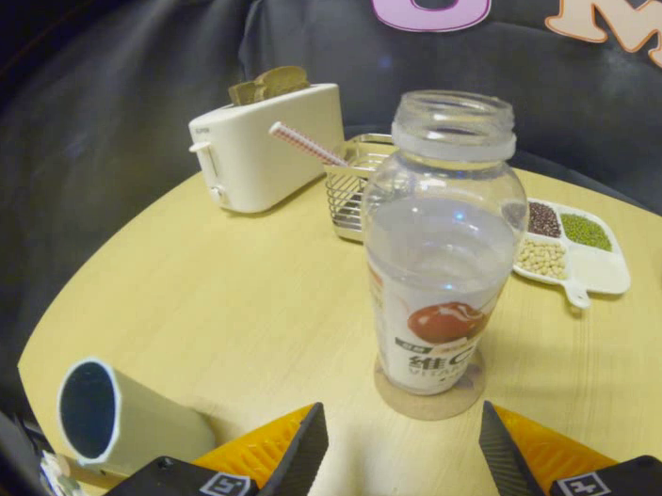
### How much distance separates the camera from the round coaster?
17.4cm

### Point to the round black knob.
This photo doesn't show any round black knob.

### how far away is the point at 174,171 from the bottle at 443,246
86.8cm

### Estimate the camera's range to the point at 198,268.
36.1cm

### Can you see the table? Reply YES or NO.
YES

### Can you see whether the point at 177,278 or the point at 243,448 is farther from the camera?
the point at 177,278

